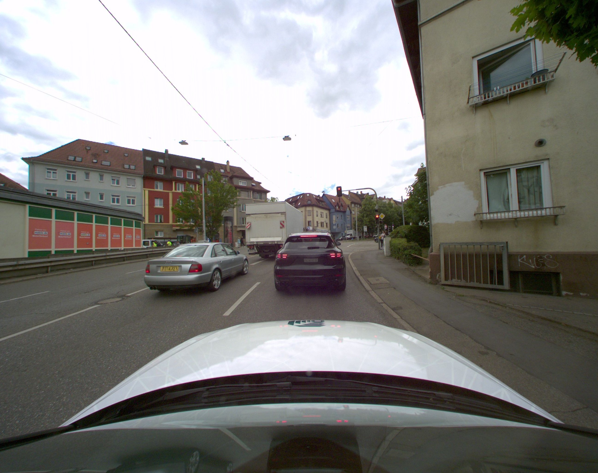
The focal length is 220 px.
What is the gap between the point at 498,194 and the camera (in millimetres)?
5725

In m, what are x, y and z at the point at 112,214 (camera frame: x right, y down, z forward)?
(-13.41, -1.46, 15.77)

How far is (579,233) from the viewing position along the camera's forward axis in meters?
4.79

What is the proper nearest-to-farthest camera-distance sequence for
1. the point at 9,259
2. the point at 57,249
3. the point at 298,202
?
1. the point at 9,259
2. the point at 57,249
3. the point at 298,202

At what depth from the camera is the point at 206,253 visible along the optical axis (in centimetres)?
639

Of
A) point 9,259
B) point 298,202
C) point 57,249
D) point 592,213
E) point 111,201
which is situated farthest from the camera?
point 298,202

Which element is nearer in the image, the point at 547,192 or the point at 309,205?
the point at 547,192

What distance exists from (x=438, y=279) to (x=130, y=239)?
20.8m

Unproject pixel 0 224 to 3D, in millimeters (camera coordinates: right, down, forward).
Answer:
(-13476, -467, 9948)

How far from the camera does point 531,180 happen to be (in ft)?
17.4

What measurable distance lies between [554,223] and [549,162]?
136cm

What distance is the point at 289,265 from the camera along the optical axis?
226 inches

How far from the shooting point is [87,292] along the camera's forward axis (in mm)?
6613

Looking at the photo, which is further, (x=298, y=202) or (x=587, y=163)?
(x=298, y=202)

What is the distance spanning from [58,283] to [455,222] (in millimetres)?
13480

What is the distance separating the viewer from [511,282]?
18.2 ft

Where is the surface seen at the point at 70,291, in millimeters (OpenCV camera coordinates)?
(-7086, 1682, 6824)

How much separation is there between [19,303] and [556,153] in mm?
13291

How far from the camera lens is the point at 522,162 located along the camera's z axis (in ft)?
17.5

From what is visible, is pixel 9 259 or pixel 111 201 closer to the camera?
pixel 9 259

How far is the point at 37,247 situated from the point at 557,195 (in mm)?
20122

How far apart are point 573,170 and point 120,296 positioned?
11.3 metres

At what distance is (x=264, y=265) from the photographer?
11430 mm
